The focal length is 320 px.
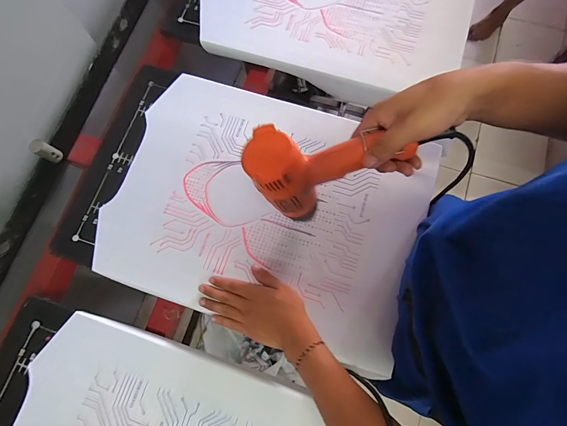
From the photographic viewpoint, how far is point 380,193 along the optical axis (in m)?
0.555

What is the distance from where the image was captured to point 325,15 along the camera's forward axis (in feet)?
2.123

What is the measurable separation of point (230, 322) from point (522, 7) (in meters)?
2.211

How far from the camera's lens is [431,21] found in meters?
0.646

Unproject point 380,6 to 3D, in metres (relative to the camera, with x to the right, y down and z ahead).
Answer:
(0.201, -0.427, 0.657)

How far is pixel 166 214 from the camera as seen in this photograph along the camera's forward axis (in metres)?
0.554

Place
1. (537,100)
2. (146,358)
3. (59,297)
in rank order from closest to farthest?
1. (537,100)
2. (146,358)
3. (59,297)

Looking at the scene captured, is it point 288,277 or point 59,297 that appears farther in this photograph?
point 59,297

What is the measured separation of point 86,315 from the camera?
1.712ft

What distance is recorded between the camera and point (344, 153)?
0.351 meters

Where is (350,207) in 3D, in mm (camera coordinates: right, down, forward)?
(116, -10, 551)

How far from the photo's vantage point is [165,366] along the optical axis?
501mm

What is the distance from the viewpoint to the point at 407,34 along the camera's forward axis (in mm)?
637

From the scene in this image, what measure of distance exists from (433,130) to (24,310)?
2.158 ft

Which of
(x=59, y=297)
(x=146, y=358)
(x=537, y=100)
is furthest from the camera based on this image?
(x=59, y=297)

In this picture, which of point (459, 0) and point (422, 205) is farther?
point (459, 0)

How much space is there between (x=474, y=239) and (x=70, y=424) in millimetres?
616

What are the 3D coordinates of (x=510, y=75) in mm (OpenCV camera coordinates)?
(210, -127, 296)

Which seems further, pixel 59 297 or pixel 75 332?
pixel 59 297

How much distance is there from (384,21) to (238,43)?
29.8cm

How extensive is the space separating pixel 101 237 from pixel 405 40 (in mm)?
682

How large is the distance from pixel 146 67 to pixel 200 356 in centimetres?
55.4

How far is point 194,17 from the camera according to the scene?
65.7 cm
